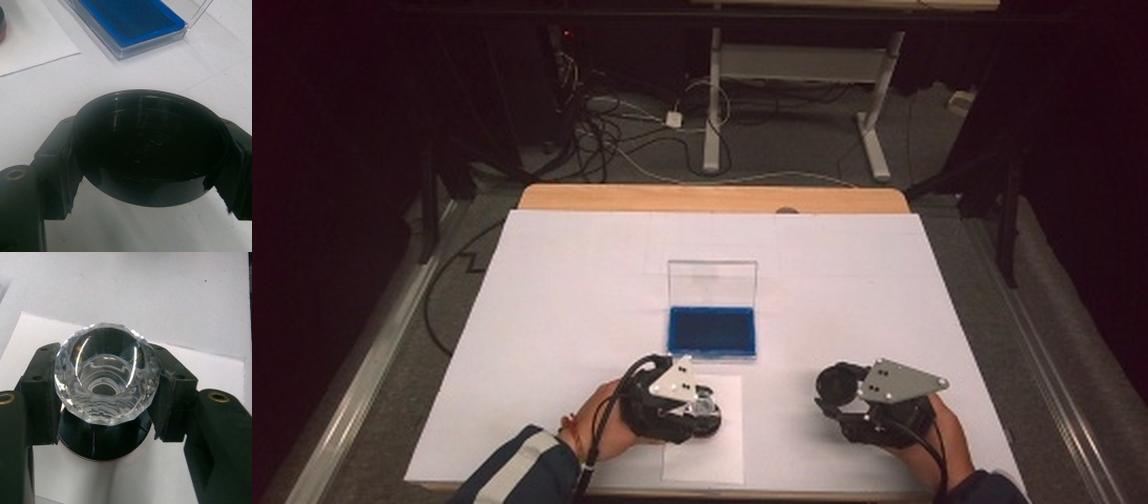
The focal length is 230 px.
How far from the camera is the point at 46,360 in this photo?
0.300ft

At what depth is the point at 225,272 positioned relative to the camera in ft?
0.623

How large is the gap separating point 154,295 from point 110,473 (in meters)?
0.126

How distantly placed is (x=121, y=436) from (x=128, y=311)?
93 mm

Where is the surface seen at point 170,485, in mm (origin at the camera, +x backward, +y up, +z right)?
(-122, -55, 22)

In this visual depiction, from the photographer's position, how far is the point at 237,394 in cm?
15.0

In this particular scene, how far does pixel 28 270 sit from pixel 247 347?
16.5 cm

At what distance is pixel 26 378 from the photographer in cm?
7.7

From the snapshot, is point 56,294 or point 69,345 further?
point 56,294

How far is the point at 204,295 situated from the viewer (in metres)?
0.178

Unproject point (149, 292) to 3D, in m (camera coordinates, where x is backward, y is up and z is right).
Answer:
(-0.172, 0.063, 0.017)

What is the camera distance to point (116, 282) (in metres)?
0.172

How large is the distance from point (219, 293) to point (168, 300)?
39 mm

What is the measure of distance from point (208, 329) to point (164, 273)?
0.056 m

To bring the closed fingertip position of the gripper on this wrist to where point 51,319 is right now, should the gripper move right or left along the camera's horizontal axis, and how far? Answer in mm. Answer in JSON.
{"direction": "left", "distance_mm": 38}

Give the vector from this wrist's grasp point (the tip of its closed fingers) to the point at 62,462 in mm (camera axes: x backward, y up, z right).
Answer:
(-10, -49, -20)

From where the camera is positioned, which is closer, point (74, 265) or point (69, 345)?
point (69, 345)

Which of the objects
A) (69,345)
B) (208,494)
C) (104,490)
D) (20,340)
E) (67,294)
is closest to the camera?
(208,494)

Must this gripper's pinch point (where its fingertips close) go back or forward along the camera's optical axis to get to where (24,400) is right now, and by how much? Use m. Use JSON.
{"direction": "back", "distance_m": 0.033}

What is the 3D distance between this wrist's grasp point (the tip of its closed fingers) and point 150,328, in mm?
67

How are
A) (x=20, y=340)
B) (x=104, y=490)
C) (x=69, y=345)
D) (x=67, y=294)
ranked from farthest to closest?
(x=67, y=294) → (x=20, y=340) → (x=104, y=490) → (x=69, y=345)

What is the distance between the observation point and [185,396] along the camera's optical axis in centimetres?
8.6

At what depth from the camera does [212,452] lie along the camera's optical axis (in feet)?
0.226

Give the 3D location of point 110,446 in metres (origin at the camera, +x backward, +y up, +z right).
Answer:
(-0.105, -0.032, -0.007)

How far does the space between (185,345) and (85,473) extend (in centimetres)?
10.2

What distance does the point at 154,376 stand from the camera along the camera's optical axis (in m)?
0.093
